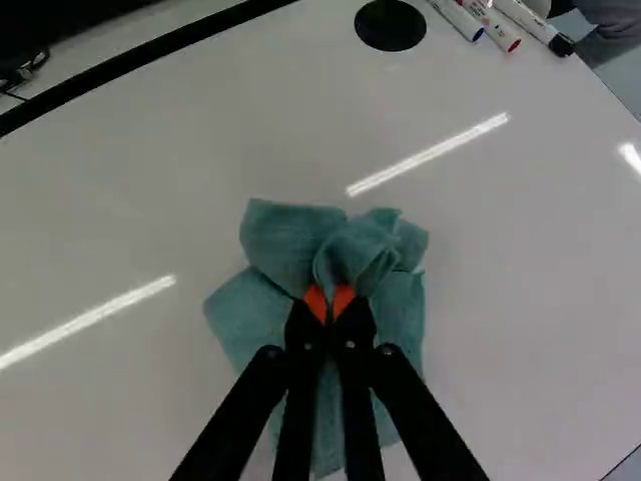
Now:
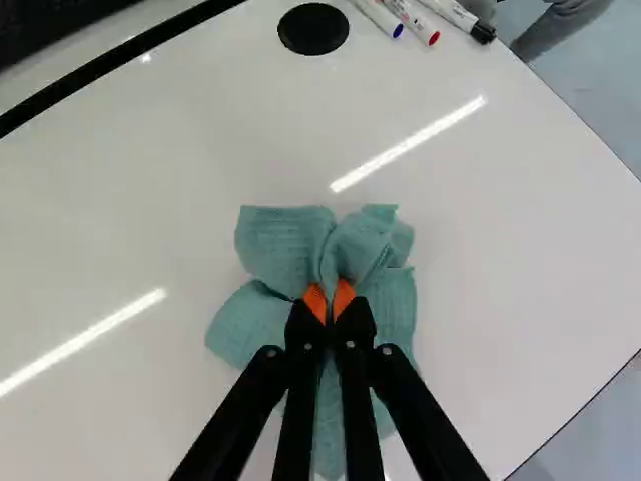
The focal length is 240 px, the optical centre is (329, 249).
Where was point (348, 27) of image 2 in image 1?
[425, 26]
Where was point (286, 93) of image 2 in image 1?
[360, 87]
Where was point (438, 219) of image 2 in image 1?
[515, 230]
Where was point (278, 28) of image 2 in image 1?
[355, 21]
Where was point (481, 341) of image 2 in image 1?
[556, 361]
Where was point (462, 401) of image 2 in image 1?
[534, 422]
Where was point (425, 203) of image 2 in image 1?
[501, 212]
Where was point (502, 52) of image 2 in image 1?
[578, 67]
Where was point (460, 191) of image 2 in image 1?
[538, 203]
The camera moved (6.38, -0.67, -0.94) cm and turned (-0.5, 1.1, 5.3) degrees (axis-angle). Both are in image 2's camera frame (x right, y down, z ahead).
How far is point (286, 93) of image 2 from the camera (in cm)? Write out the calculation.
In image 1: (360, 87)
Lens distortion: small
With the camera's turn undone = (360, 87) rotated by (0.5, -1.1, -5.3) degrees = (340, 82)
Shift in x = 340 - 286 = 54 px
Pixels from centre = 340 - 329 = 11 px
Depth = (focal length * move right - pixels from centre * move ahead) / shift = (240 * 6.38 - 11 * (-0.94)) / 54 = (1531.2 - (-10.34)) / 54 = 1541.54 / 54 = 28.5 cm
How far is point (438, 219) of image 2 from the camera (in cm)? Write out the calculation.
In image 1: (515, 230)
Lens distortion: small
With the camera's turn undone = (515, 230) rotated by (0.5, -1.1, -5.3) degrees = (505, 212)
Shift in x = 505 - 438 = 67 px
Pixels from centre = 505 - 329 = 176 px
Depth = (focal length * move right - pixels from centre * move ahead) / shift = (240 * 6.38 - 176 * (-0.94)) / 67 = (1531.2 - (-165.44)) / 67 = 1696.64 / 67 = 25.3 cm
